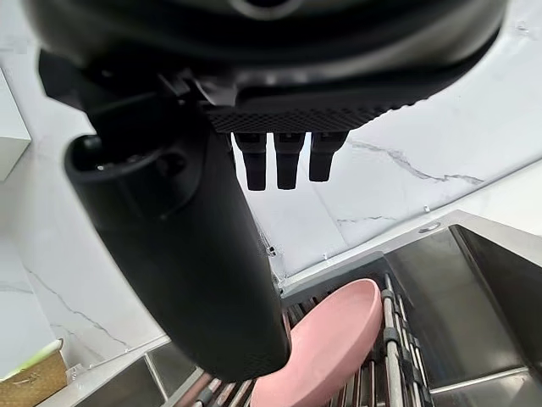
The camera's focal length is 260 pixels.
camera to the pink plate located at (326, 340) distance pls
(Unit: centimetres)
30.0
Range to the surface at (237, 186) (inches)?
2.6
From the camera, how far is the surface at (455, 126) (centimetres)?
43.1
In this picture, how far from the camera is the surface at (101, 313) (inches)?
33.6
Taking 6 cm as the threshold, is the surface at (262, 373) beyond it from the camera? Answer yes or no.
yes
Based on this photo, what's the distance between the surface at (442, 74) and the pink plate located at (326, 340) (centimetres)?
31.4
